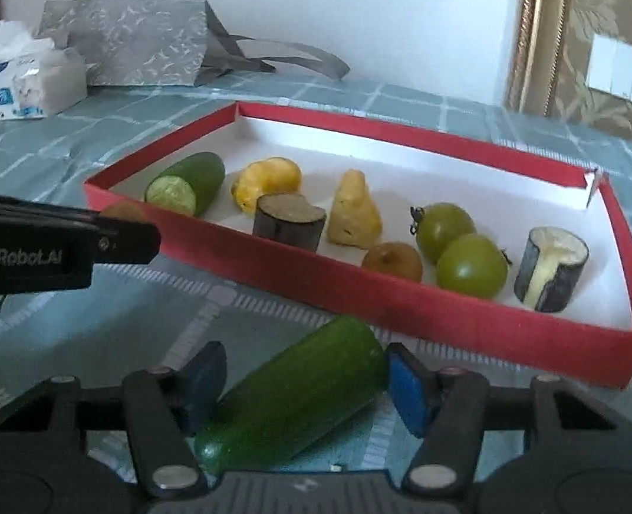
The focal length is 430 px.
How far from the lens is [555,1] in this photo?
513 millimetres

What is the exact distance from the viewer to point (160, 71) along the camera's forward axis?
515mm

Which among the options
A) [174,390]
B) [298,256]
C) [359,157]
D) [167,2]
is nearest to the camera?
[174,390]

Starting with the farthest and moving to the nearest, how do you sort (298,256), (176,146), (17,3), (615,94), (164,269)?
(17,3)
(615,94)
(176,146)
(164,269)
(298,256)

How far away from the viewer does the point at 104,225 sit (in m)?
0.154

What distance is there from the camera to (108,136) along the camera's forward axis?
39.1cm

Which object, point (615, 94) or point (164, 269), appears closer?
point (164, 269)

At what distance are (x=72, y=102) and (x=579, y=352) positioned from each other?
59.3cm

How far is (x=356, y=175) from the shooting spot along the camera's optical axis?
249mm

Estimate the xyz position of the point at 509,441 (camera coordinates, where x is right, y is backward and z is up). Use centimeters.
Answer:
(7.3, -14.5, -7.0)

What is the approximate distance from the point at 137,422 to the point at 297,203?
0.169 meters

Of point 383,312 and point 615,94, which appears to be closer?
point 383,312

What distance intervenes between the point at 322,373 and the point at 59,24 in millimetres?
645

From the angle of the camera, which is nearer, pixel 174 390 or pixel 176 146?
pixel 174 390

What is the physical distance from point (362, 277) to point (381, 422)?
0.061m

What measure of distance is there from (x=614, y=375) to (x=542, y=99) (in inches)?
22.72

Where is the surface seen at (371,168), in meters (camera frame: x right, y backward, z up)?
(0.044, -0.342, 0.070)

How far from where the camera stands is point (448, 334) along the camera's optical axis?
0.189 m

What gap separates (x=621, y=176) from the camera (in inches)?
15.82

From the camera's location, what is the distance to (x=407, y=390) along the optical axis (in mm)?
107

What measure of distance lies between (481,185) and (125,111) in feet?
1.275

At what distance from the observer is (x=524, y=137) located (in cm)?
46.4

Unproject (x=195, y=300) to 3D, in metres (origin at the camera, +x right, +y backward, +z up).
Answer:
(-0.059, -0.210, -0.022)
